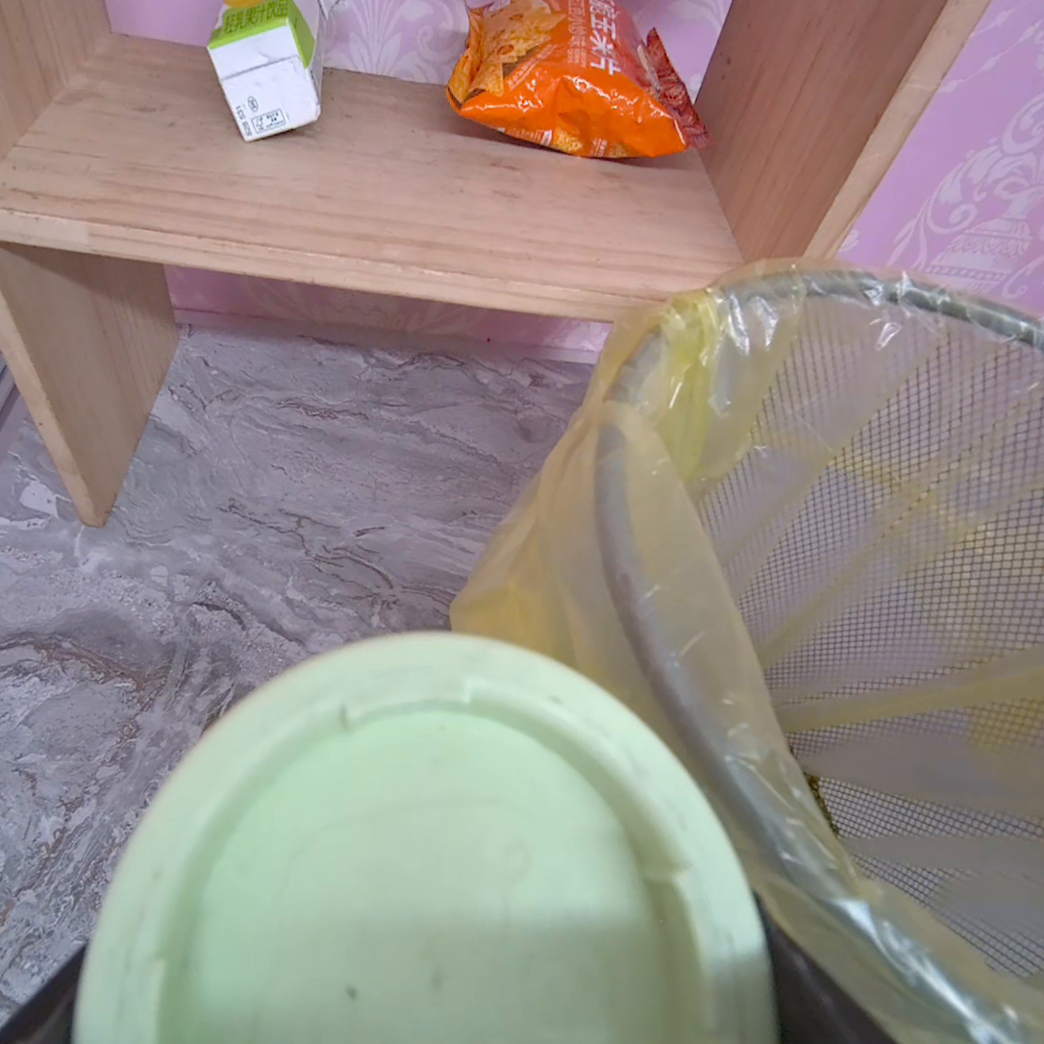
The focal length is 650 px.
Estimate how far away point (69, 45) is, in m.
0.36
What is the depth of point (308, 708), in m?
0.08
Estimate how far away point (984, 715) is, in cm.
26.8
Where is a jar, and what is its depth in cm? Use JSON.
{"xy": [419, 891], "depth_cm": 7.9}
